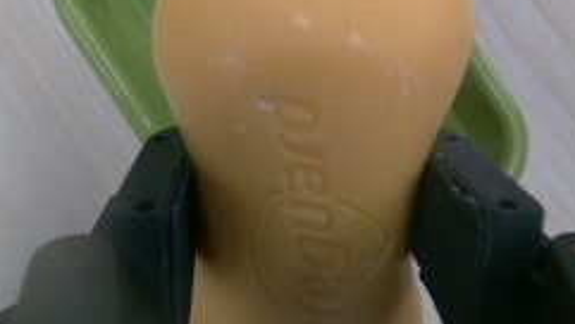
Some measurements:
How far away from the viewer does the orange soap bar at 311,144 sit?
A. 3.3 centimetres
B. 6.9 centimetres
B
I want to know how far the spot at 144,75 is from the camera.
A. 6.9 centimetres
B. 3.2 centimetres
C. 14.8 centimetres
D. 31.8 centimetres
C
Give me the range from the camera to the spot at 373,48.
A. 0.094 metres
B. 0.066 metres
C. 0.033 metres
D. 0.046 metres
B
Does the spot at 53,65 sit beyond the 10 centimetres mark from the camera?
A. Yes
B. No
A
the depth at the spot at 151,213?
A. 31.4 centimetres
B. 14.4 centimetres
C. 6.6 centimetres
C
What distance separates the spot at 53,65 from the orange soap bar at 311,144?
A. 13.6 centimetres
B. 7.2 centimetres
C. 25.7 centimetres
A
